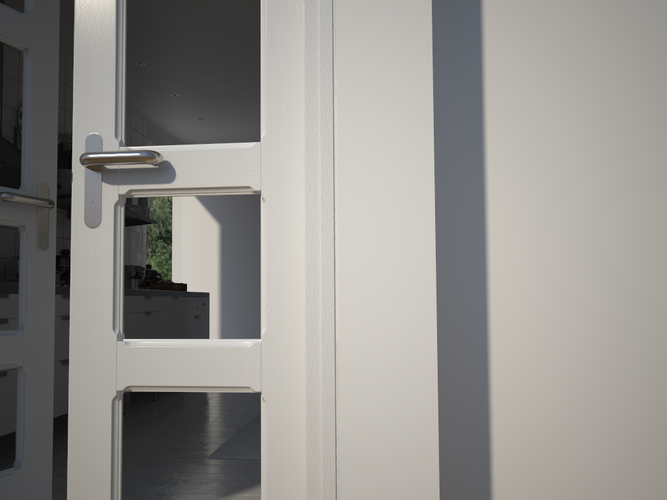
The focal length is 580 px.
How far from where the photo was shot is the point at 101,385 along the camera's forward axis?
1290mm

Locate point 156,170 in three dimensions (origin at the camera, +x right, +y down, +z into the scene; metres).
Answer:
(-0.40, -0.23, 1.30)

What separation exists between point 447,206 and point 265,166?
1.46 feet

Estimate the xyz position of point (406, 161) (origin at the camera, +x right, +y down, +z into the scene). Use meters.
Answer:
(0.15, -0.23, 1.19)

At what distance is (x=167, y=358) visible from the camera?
1277 mm

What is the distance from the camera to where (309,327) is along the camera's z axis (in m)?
1.20

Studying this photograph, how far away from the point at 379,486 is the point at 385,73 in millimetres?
848

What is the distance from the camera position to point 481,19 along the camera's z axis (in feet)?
4.58

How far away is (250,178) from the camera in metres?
1.28

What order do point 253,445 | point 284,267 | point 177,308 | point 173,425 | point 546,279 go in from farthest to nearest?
point 177,308, point 173,425, point 253,445, point 546,279, point 284,267

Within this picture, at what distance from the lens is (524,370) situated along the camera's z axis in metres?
1.35

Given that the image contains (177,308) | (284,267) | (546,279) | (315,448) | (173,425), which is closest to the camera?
(315,448)

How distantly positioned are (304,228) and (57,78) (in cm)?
123

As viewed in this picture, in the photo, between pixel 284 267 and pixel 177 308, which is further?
pixel 177 308

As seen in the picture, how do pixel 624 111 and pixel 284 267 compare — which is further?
pixel 624 111

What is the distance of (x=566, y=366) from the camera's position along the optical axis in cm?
134

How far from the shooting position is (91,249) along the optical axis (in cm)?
131

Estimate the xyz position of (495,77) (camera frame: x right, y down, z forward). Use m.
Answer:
(0.39, -0.47, 1.38)

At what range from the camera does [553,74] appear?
137 cm

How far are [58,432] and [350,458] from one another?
109 inches

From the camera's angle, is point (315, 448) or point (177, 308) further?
point (177, 308)

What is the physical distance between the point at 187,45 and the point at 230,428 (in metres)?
2.67

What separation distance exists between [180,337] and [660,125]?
4.09 metres
